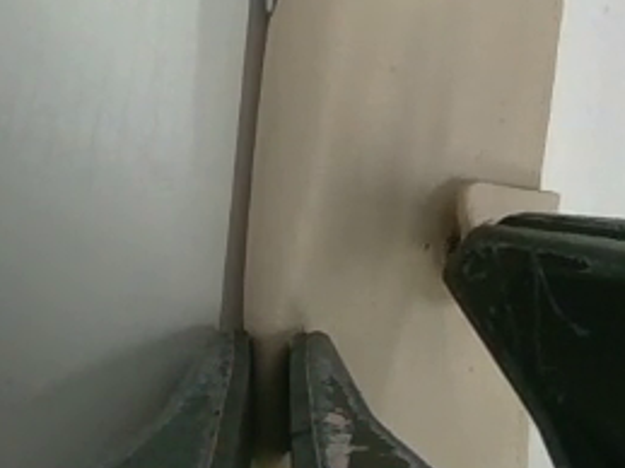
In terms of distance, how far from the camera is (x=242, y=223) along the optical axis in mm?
151

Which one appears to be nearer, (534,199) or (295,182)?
(295,182)

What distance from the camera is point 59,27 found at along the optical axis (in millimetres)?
123

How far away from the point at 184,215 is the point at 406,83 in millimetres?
43

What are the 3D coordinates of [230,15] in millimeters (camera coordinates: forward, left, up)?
(147, 12, 31)

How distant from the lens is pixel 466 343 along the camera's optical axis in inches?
7.24

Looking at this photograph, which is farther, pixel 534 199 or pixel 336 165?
pixel 534 199

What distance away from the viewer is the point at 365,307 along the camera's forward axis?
0.528 ft

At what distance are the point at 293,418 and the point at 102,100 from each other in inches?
1.84

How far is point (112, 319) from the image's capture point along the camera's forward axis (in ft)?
0.44

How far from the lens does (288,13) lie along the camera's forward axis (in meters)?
0.15

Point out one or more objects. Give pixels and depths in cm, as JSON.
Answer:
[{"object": "tan-beige card holder", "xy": [404, 104], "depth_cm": 16.3}]

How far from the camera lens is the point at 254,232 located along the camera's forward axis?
5.89 inches

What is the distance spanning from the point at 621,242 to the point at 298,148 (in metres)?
0.05

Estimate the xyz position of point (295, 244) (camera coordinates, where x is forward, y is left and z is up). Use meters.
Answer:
(0.149, 0.003, -0.002)

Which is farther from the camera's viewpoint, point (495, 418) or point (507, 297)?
point (495, 418)

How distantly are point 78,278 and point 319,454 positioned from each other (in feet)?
0.15

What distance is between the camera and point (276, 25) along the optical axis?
0.491 feet
